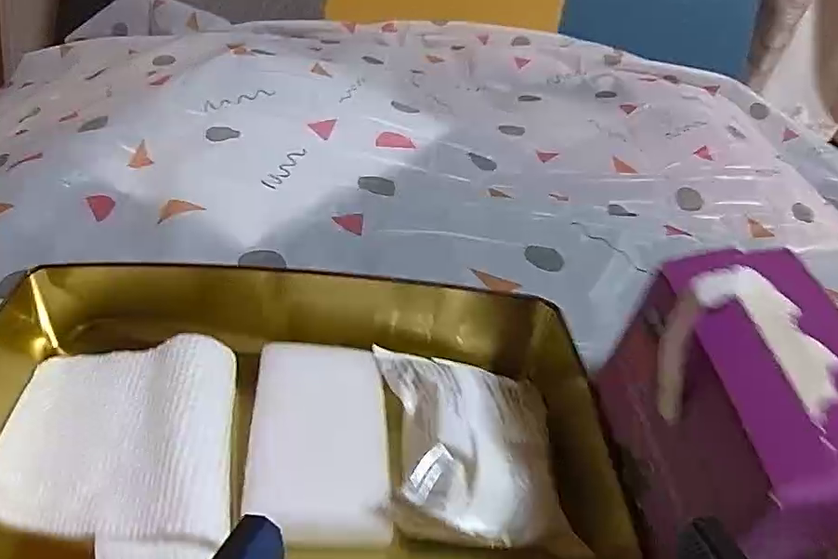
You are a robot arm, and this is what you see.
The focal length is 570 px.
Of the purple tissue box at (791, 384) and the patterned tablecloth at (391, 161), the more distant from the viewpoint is the patterned tablecloth.
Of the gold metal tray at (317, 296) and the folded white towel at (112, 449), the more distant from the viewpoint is the gold metal tray.
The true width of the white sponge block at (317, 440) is 5.9 cm.
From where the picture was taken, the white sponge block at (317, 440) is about 22.6 cm away.
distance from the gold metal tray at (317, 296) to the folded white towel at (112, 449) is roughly 12.2 cm
